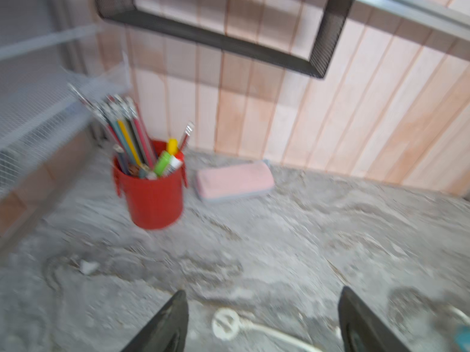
The physical length of the pink case seen at (247, 180) comes to roughly 163 mm.
For the pink case seen at (247, 180), the width is 68 mm.
